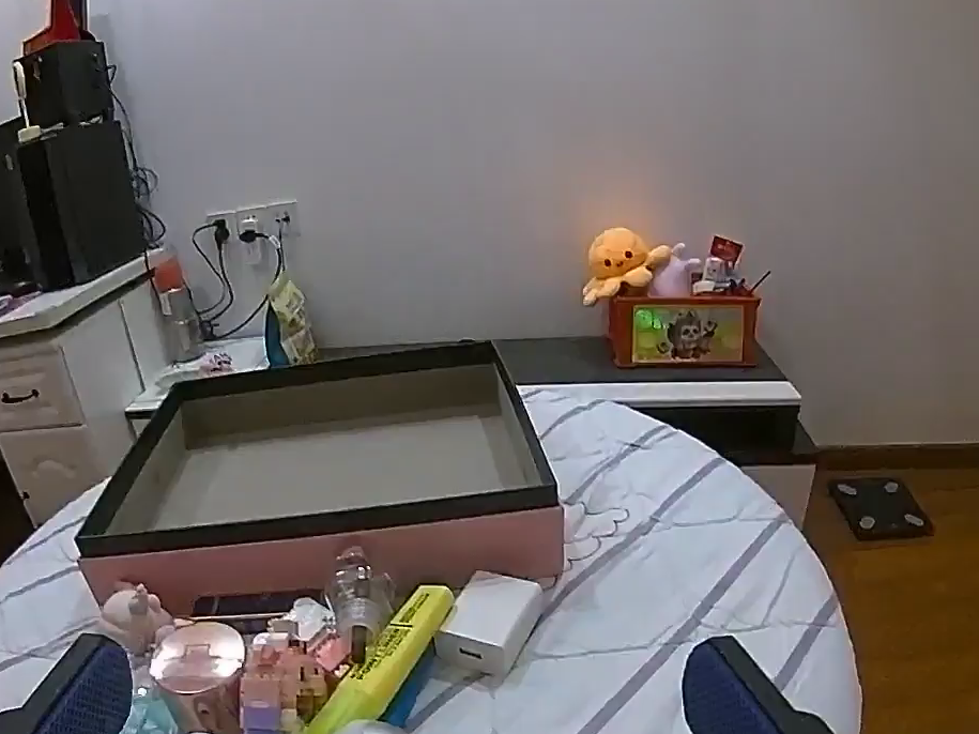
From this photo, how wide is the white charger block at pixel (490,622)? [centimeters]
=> 4.0 cm
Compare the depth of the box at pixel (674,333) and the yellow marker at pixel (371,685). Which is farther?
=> the box
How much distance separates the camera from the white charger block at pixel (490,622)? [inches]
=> 12.5 in
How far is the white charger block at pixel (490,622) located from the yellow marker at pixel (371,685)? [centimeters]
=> 7.0 cm
